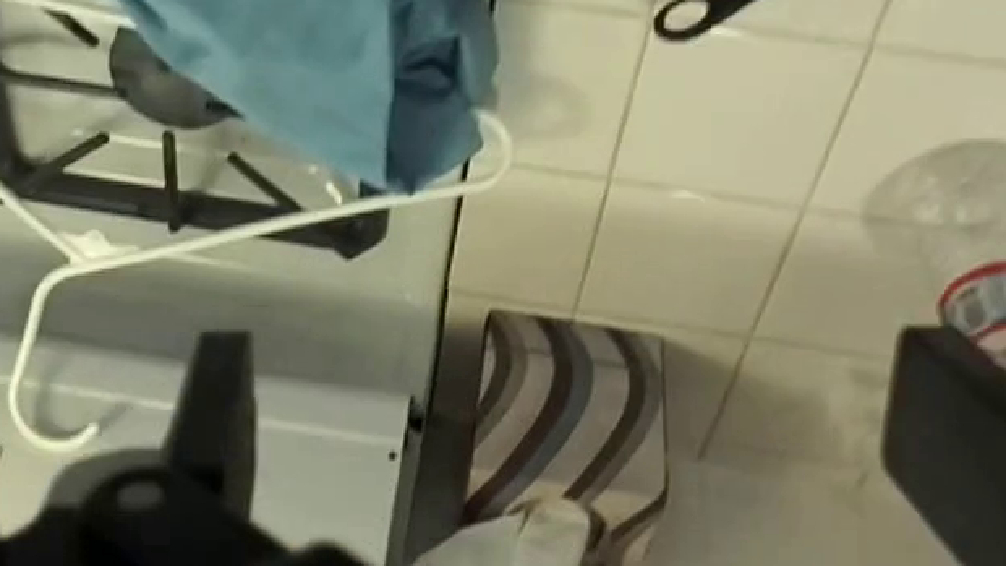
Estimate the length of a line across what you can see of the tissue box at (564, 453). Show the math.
True size ≈ 11.2 cm
Edge pixels: (473, 443), (666, 465)
Size in pixels = sqrt((666 - 473)^2 + (465 - 443)^2) = 194 px
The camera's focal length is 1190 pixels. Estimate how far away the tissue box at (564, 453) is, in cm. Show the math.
Distance from the camera = focal length * true size / size in pixels = 1190 * 11.2 / 194 = 68.7 cm
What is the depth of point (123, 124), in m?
0.74
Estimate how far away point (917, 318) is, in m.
0.71
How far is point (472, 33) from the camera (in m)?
0.59
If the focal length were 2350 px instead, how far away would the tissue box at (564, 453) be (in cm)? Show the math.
Distance from the camera = focal length * true size / size in pixels = 2350 * 11.2 / 194 = 135.7 cm
